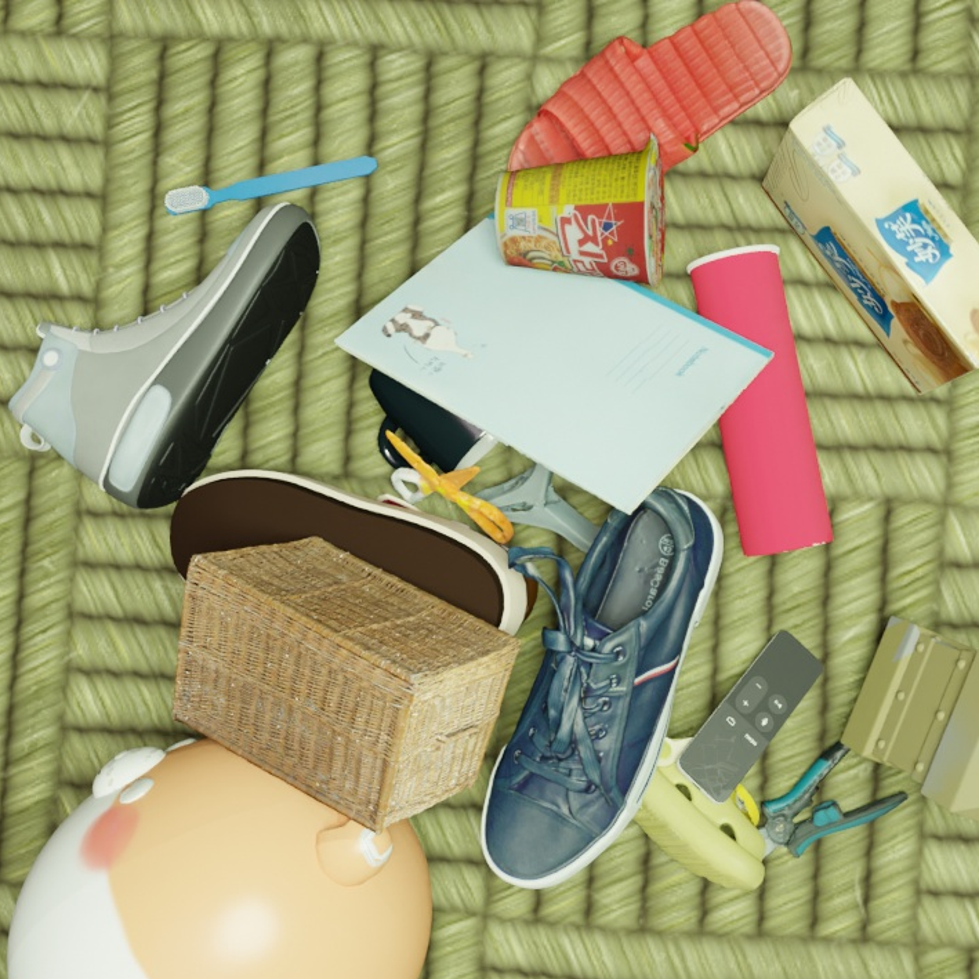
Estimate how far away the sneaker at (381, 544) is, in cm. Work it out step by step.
Edges: (170, 527), (533, 592)
True size across the view: about 27.4 cm
Size in pixels = sqrt((533 - 170)^2 + (592 - 527)^2) = 369 px
Focal length: about 1270 px
Distance = focal length * true size / size in pixels = 1270 * 27.4 / 369 = 94.3 cm
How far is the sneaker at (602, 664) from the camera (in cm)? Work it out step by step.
Edges: (612, 511), (574, 874)
True size across the view: about 24.3 cm
Size in pixels = sqrt((612 - 574)^2 + (874 - 511)^2) = 365 px
Distance = focal length * true size / size in pixels = 1270 * 24.3 / 365 = 84.6 cm
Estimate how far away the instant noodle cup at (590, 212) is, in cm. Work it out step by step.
Edges: (494, 213), (665, 213)
True size across the view: about 12.2 cm
Size in pixels = 665 - 494 = 171 px
Distance = focal length * true size / size in pixels = 1270 * 12.2 / 171 = 90.6 cm
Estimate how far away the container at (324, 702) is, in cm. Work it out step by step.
Edges: (184, 599), (487, 750)
True size across the view: about 21.7 cm
Size in pixels = sqrt((487 - 184)^2 + (750 - 599)^2) = 339 px
Distance = focal length * true size / size in pixels = 1270 * 21.7 / 339 = 81.3 cm
